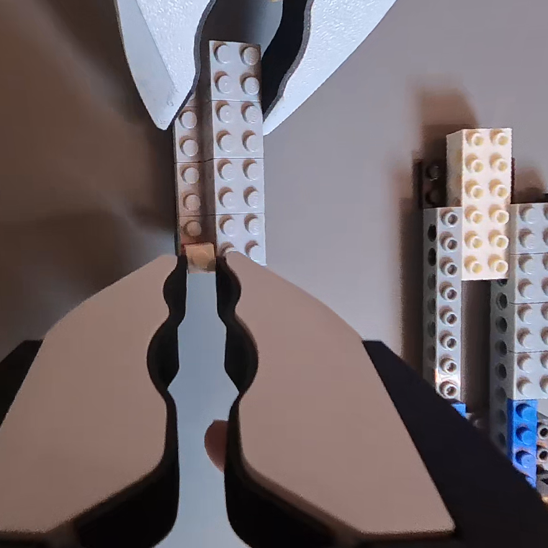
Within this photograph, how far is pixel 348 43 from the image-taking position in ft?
0.452

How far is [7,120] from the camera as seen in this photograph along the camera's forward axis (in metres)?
0.154

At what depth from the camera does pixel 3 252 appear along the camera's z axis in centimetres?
15.6

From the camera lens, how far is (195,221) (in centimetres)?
15.0

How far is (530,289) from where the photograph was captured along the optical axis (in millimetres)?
173

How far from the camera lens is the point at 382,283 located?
18.3 centimetres

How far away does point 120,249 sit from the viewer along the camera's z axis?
6.45 inches

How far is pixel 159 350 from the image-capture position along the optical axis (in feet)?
0.311

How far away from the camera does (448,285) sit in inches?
6.82
